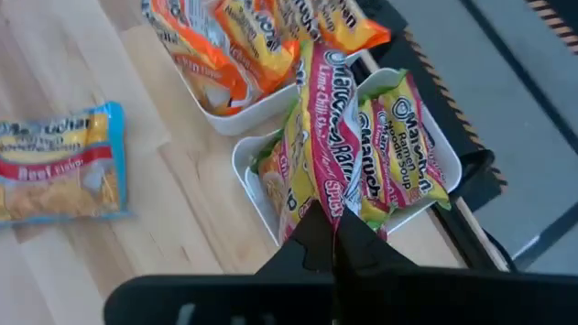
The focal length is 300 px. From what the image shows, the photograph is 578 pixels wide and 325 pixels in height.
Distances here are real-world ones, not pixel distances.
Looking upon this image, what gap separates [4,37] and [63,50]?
60 mm

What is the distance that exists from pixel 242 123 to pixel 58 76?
0.219 metres

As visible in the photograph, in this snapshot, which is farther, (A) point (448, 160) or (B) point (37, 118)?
(B) point (37, 118)

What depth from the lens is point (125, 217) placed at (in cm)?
30.8

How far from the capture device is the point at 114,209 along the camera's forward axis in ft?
0.930

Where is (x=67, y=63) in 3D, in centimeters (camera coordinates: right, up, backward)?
(-25.1, 11.2, -33.3)

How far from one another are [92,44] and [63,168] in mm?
162

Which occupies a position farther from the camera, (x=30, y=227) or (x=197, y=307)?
(x=30, y=227)

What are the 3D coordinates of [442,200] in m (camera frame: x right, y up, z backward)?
(0.137, -0.033, -0.261)

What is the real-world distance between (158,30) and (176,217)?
0.184 meters

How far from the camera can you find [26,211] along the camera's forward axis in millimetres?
264

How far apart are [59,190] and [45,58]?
0.555 ft

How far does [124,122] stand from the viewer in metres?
0.329

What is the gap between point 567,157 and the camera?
4.619ft

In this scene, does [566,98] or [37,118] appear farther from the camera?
[566,98]

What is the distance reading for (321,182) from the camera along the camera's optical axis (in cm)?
9.8

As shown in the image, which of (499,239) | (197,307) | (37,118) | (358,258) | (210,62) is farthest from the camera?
(499,239)

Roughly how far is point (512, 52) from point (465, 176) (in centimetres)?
160.9

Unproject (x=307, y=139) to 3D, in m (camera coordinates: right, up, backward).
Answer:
(0.007, 0.008, -0.105)

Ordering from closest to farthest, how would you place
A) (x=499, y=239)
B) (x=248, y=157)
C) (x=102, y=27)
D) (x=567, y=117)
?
(x=248, y=157), (x=102, y=27), (x=499, y=239), (x=567, y=117)

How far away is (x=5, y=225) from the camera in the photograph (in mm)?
289

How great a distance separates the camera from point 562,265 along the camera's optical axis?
4.195ft

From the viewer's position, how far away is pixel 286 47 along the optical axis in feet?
0.899
